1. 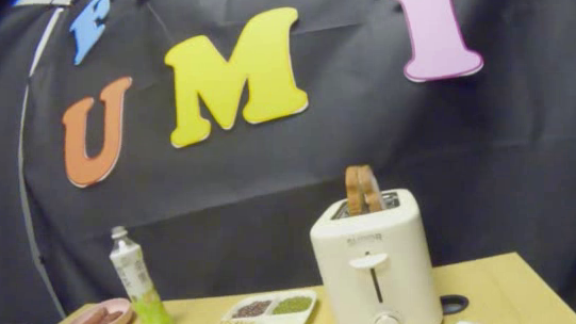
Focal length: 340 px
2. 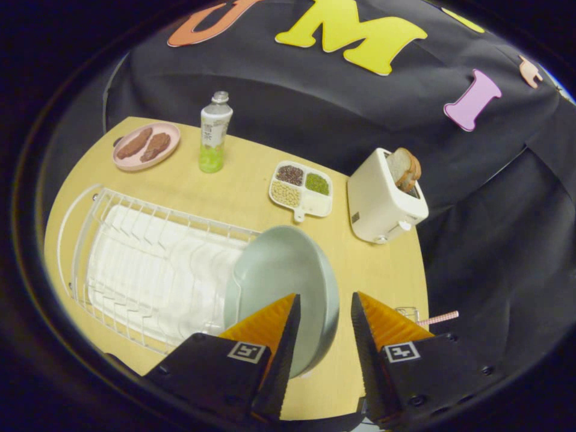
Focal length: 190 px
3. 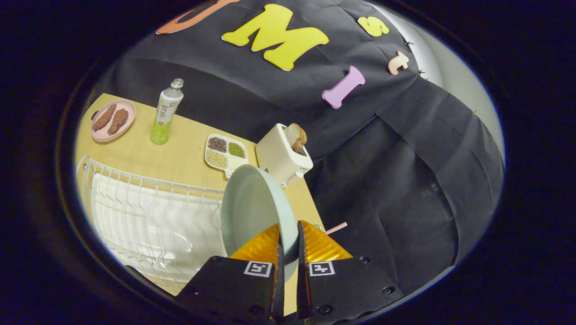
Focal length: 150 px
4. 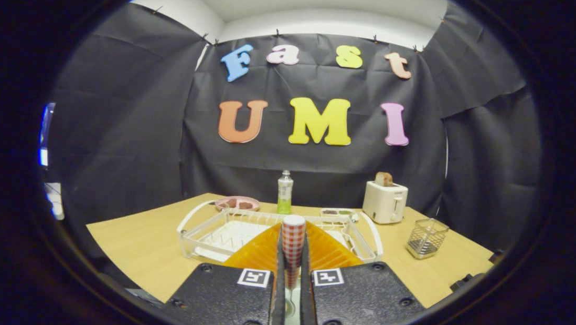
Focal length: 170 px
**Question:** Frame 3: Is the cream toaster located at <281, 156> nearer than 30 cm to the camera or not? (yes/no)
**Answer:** no

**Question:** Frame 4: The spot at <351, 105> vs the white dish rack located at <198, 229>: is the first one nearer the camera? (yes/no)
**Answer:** no

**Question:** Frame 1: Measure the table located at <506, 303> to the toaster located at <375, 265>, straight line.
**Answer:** Just about 20.1 cm.

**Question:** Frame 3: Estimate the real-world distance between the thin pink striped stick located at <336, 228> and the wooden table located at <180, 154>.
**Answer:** That's roughly 53.9 cm.

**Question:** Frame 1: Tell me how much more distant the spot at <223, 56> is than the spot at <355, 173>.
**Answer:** About 35.3 cm.

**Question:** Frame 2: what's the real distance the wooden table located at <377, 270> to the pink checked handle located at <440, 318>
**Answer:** Looks like 22.6 cm.

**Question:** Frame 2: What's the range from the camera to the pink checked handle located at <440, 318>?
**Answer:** Roughly 20.4 cm.

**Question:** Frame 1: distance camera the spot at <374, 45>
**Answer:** I'd estimate 66.9 cm.

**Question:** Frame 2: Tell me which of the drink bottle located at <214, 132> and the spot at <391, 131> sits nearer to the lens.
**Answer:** The drink bottle located at <214, 132>, it seems.

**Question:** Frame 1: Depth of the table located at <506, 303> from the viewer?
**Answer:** It's about 32.6 cm away.

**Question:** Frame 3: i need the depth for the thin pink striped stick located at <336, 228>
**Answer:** The depth is 37.9 cm.

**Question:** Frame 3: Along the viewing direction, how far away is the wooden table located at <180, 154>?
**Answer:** Estimated at 34.2 cm.

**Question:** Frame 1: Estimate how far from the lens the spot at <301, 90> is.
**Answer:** Depth: 71.7 cm.

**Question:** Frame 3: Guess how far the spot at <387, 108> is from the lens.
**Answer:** It's about 78.2 cm away.

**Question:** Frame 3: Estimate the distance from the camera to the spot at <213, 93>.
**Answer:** Close to 44.6 cm.

